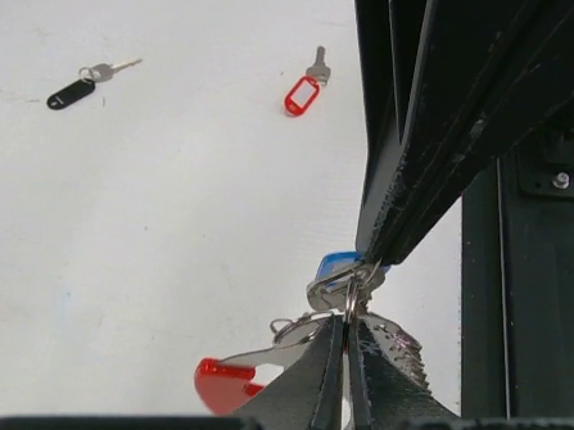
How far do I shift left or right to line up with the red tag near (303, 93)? Something like 4.4 cm to the left.
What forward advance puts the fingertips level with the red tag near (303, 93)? 35.7 cm ahead.
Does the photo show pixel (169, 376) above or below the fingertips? Pixel (169, 376) appears below the fingertips in the photo.
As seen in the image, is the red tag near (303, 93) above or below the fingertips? In the image, the red tag near (303, 93) is above the fingertips.
